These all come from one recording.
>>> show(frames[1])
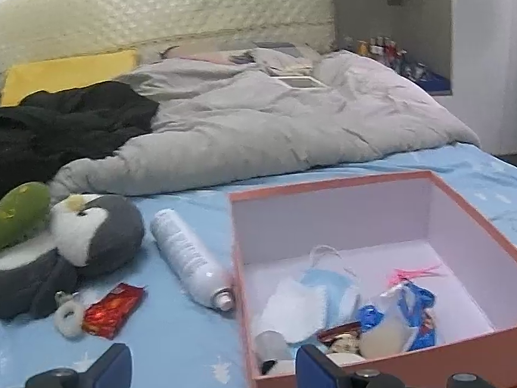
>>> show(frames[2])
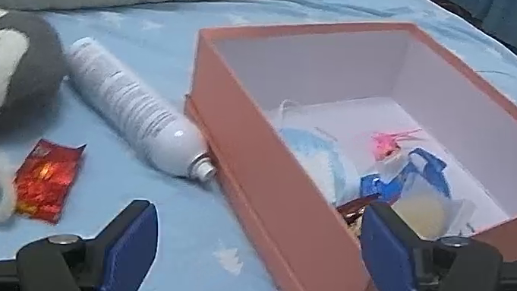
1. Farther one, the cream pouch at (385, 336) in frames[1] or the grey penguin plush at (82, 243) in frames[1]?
The grey penguin plush is more distant.
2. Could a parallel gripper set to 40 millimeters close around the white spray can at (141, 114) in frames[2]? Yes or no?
No.
